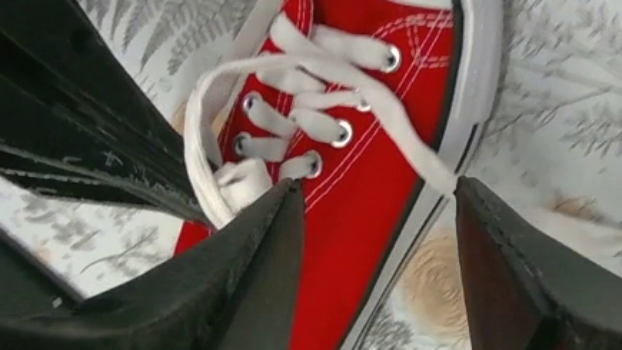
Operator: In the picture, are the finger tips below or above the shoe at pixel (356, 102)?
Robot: below
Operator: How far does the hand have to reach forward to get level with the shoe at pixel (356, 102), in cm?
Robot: 6.1 cm
